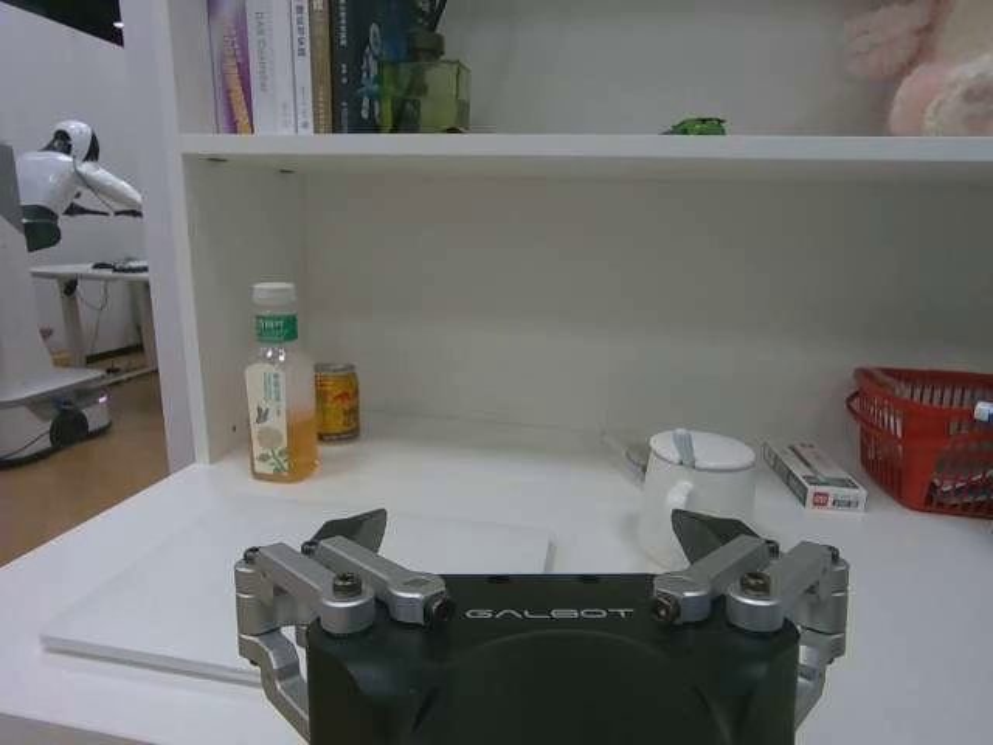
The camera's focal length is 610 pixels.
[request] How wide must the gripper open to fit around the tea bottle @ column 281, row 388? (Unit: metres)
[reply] Roughly 0.067 metres.
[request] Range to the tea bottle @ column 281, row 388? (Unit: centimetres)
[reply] Approximately 60.1 centimetres.
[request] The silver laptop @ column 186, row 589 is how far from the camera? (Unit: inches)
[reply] It's roughly 16.8 inches from the lens.
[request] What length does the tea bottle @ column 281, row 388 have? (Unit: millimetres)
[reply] I'd put the tea bottle @ column 281, row 388 at 204 millimetres.
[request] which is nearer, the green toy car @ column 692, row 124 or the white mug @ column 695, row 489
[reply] Looks like the white mug.
